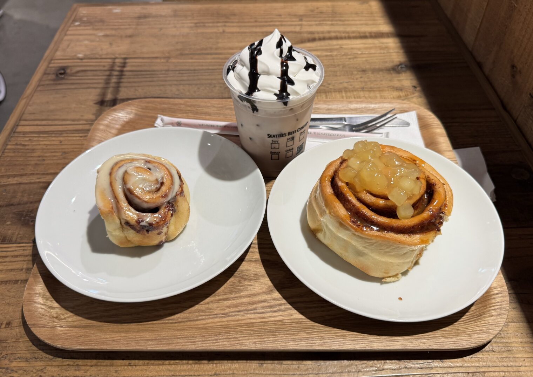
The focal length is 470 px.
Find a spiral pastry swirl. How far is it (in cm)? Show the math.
Location: (378, 218)
Edge pixels: (308, 220), (450, 213)
Apparent size = sqrt((450 - 308)**2 + (220 - 213)**2) = 142 px
Physical size ~ 11.0 cm
Distance from the camera = focal length * physical size / apparent size = 470 * 11.0 / 142 = 36.4 cm
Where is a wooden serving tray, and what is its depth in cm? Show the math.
Location: (247, 285)
Edge pixels: (30, 278), (504, 289)
Apparent size = sqrt((504 - 30)**2 + (289 - 278)**2) = 474 px
Physical size ~ 37.0 cm
Distance from the camera = focal length * physical size / apparent size = 470 * 37.0 / 474 = 36.7 cm
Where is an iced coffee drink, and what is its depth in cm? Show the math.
Location: (272, 99)
Edge pixels: (272, 176), (274, 30)
Apparent size = sqrt((274 - 272)**2 + (176 - 30)**2) = 146 px
Physical size ~ 12.5 cm
Distance from the camera = focal length * physical size / apparent size = 470 * 12.5 / 146 = 40.2 cm
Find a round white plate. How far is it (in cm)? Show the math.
Location: (419, 286)
Edge pixels: (267, 217), (499, 268)
Apparent size = sqrt((499 - 267)**2 + (268 - 217)**2) = 238 px
Physical size ~ 19.4 cm
Distance from the camera = focal length * physical size / apparent size = 470 * 19.4 / 238 = 38.3 cm
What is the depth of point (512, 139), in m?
0.53
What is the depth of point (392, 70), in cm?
60.5
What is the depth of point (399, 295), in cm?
36.3
